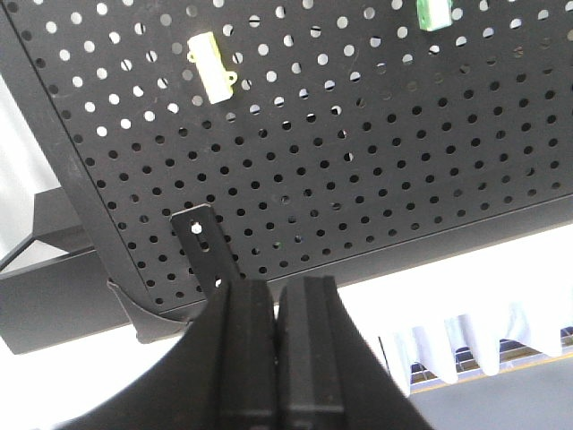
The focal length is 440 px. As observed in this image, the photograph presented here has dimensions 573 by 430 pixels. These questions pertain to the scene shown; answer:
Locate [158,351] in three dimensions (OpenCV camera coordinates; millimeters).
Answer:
(-88, 118, 334)

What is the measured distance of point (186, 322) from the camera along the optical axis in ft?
1.07

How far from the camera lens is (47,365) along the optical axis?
357 millimetres

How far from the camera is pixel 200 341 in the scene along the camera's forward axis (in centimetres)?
7.9

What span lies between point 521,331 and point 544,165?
3.514 ft

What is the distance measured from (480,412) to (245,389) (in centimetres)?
124.4

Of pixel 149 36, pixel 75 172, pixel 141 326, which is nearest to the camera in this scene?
pixel 149 36

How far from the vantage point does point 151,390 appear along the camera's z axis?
0.216ft

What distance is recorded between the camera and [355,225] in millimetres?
298

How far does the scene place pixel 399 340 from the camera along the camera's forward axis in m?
1.14

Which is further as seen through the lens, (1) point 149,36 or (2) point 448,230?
(2) point 448,230

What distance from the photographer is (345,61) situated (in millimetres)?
258

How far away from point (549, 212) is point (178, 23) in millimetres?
267

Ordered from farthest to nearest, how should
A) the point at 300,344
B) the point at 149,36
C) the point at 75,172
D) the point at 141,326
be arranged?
the point at 141,326, the point at 75,172, the point at 149,36, the point at 300,344

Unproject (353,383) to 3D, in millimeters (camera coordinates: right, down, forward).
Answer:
(13, 31, 73)

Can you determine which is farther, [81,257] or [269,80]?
[81,257]

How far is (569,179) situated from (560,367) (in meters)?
1.10

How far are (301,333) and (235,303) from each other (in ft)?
0.06

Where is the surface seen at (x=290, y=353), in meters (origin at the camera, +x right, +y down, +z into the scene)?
(0.003, 0.029, 0.082)

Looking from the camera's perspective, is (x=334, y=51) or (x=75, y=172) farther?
(x=75, y=172)

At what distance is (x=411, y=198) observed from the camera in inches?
11.47

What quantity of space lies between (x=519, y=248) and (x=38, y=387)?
37.0 cm

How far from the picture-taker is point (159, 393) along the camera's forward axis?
65mm
